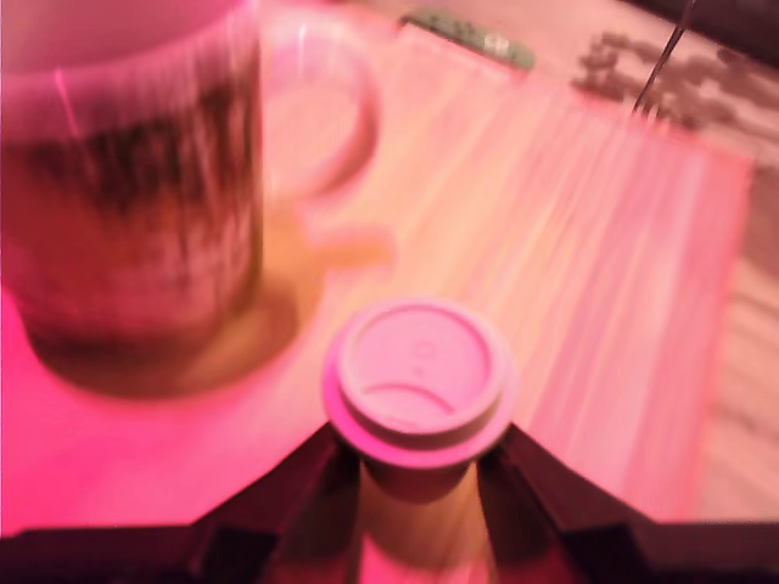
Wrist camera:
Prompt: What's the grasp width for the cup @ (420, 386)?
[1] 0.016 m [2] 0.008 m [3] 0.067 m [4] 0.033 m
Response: [4] 0.033 m

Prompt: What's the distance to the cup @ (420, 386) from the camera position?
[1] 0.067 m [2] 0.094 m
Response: [2] 0.094 m

